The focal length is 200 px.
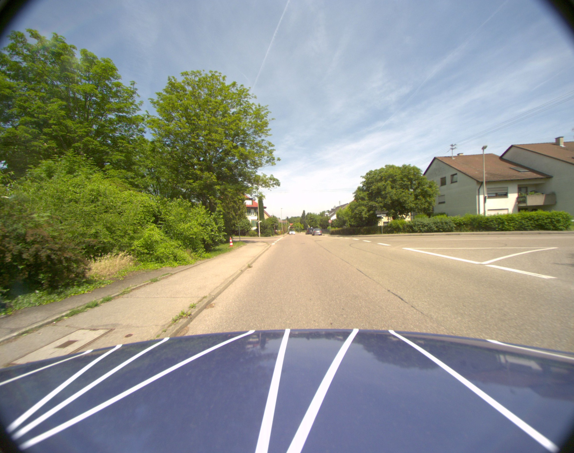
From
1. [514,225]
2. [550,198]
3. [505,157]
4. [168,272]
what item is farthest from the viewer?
[505,157]

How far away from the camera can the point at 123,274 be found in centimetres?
618

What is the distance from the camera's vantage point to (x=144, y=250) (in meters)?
7.30

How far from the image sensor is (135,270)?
6.82 metres

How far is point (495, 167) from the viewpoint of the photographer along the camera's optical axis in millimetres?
27409

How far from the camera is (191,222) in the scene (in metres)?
9.56

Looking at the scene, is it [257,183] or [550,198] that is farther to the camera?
[550,198]

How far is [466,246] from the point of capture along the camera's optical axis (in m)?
11.4

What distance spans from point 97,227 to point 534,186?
141 ft

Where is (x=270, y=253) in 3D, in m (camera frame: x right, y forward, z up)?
(-1.04, 12.14, -1.51)

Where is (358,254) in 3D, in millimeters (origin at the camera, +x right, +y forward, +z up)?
(3779, 10767, -1348)

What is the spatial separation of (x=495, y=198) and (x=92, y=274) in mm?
37359

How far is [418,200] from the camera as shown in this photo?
2673cm

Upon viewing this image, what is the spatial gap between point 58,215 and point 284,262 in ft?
27.0

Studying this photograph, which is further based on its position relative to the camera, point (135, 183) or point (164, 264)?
point (135, 183)

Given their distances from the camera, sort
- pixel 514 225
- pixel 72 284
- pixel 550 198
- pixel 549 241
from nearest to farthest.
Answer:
pixel 72 284, pixel 549 241, pixel 514 225, pixel 550 198

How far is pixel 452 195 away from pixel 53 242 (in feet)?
127

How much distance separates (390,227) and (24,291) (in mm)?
27203

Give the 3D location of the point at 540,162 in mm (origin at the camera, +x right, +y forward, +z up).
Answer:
(31641, 25249, 8232)

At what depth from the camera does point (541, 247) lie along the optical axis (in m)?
9.72

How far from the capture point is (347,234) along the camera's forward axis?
3076cm

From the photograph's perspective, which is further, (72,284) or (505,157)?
(505,157)

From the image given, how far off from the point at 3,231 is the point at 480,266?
12.2 metres
